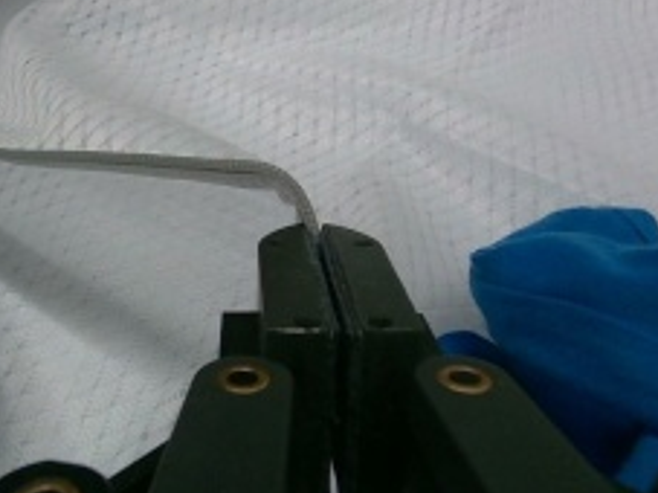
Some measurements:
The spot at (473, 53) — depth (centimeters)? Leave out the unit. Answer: 22.6
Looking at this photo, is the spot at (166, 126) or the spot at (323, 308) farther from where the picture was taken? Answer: spot at (166, 126)
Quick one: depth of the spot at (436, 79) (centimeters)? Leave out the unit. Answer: 21.5
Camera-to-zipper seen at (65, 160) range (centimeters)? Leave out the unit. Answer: 17.9
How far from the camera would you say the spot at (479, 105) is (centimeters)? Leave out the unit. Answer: 20.8
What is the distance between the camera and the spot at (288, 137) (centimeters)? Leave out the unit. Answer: 19.4
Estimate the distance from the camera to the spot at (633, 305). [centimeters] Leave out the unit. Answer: 9.9
